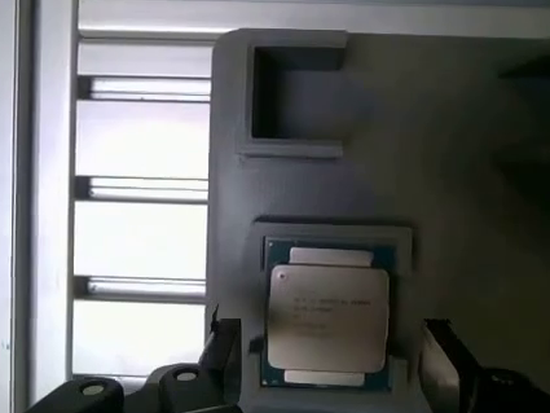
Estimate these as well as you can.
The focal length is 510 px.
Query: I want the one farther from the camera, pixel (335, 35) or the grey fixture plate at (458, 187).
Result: I think the grey fixture plate at (458, 187).
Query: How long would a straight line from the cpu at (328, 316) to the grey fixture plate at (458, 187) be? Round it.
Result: Best guess: 7 cm.
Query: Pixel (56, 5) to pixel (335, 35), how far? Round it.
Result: Close to 12 cm.
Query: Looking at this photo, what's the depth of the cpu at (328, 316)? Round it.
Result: 18 cm.
